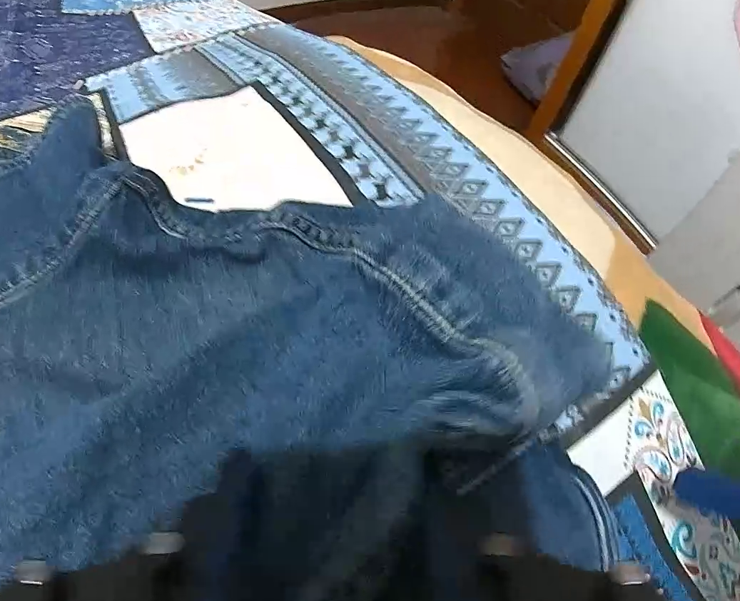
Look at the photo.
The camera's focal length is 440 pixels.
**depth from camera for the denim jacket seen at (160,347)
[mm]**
144

